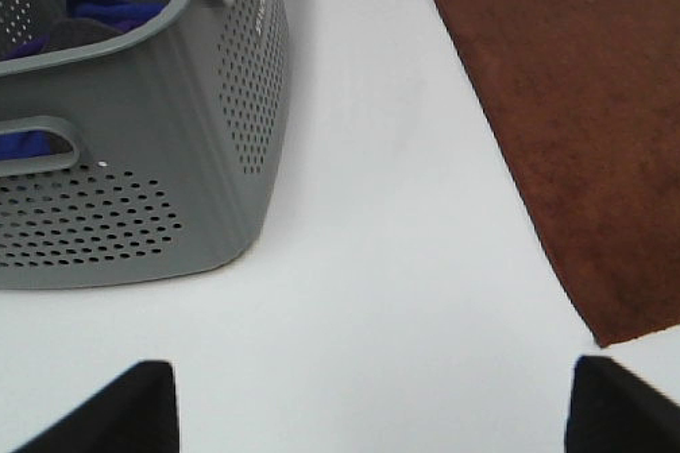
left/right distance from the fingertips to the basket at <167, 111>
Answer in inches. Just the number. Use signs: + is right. -4.1
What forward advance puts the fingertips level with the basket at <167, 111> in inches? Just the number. 10.0
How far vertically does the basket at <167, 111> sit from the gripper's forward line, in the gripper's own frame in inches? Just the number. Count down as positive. -0.2
